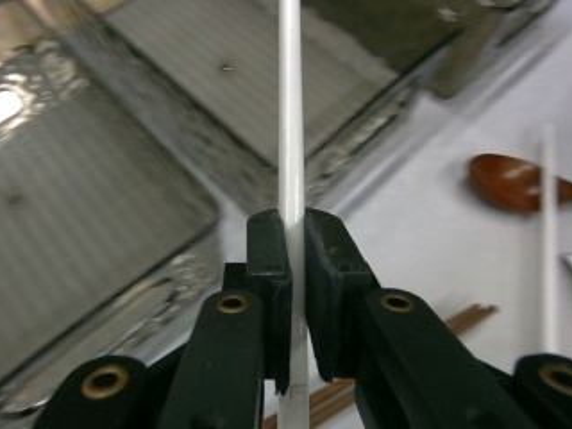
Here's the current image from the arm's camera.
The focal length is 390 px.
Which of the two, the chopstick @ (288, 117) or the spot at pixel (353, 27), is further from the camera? The spot at pixel (353, 27).
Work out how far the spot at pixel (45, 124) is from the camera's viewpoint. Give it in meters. 0.265 meters.
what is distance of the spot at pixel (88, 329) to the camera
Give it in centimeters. 14.4 centimeters.
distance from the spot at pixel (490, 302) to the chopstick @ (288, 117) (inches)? 7.6 inches.
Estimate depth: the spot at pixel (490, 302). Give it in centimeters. 23.8 centimeters.
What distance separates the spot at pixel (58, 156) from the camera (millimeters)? 254 millimeters.
